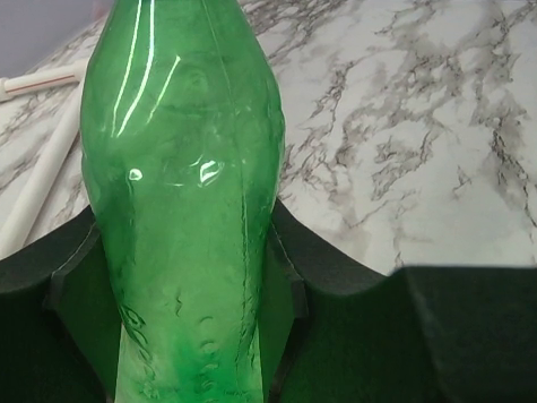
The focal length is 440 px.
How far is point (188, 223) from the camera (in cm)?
9.5
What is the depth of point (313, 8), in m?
0.625
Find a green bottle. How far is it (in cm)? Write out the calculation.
Location: (182, 122)
Endpoints: (81, 131), (283, 131)
Size in pixels = 283 - 81 = 202 px
Physical size ~ 4.7 cm
Depth = focal length * physical size / size in pixels = 440 * 4.7 / 202 = 10.2 cm
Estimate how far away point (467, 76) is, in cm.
43.1
